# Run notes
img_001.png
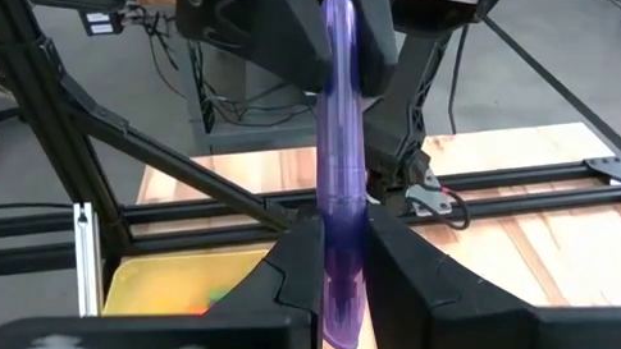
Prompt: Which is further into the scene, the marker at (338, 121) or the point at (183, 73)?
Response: the point at (183, 73)

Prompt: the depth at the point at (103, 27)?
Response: around 1.44 metres

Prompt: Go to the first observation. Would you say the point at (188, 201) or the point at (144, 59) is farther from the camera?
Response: the point at (144, 59)

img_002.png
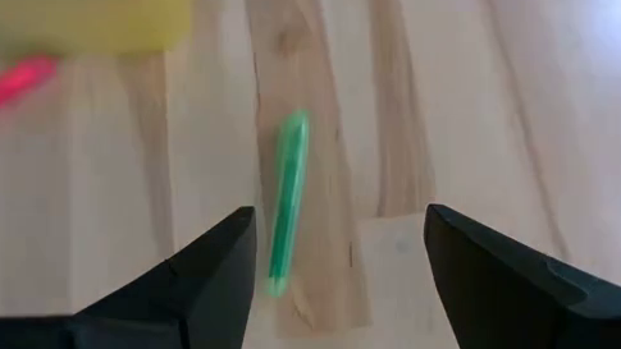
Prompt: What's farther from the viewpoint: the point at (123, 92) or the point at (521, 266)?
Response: the point at (123, 92)

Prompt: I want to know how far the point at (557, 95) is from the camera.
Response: around 0.23 metres

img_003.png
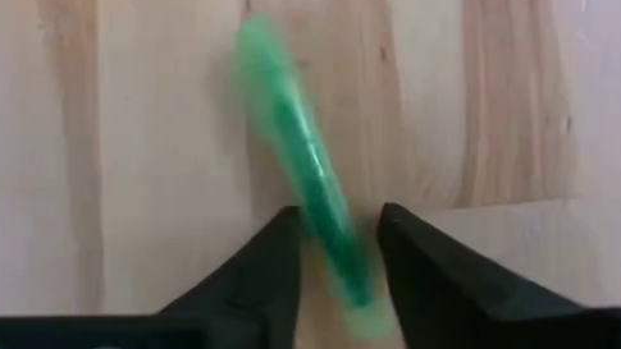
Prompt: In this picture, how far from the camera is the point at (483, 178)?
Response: around 0.10 metres

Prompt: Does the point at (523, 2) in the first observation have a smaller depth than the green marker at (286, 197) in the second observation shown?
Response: nope

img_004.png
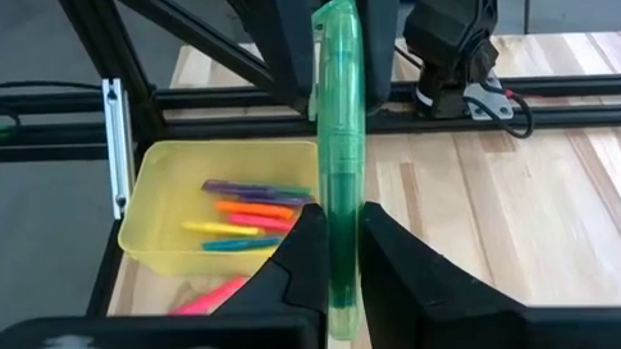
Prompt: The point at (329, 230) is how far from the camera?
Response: around 0.09 metres

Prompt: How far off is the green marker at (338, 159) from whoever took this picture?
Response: around 0.10 metres

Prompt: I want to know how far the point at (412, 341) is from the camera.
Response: around 0.07 metres

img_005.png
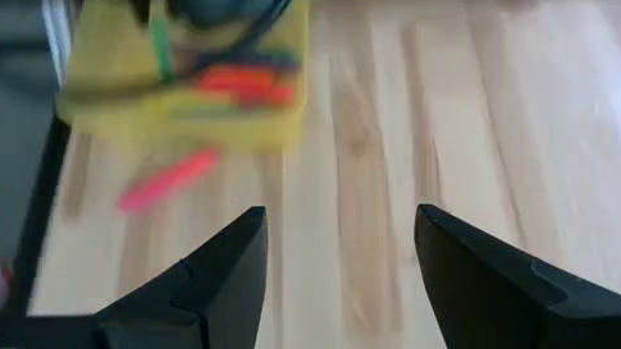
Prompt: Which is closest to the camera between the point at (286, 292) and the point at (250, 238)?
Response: the point at (250, 238)

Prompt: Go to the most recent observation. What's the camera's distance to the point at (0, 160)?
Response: around 1.29 metres

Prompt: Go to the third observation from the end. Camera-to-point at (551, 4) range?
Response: around 0.10 metres

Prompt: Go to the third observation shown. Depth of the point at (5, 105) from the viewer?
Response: around 0.11 metres

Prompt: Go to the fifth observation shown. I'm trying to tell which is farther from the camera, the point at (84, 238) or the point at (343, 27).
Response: the point at (343, 27)

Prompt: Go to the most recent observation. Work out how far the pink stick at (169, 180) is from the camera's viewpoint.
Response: around 0.35 metres

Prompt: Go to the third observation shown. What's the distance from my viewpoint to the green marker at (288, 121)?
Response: around 0.10 metres

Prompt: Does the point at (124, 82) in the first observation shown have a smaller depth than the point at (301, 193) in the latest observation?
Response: nope

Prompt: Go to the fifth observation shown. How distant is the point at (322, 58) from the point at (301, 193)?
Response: around 0.14 metres

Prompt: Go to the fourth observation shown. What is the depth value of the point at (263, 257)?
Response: around 0.38 metres

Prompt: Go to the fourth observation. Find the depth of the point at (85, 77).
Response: around 1.87 metres

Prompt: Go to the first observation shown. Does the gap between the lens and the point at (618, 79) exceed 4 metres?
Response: nope

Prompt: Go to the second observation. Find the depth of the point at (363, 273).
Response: around 0.20 metres

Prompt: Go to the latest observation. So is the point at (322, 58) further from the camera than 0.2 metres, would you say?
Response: yep

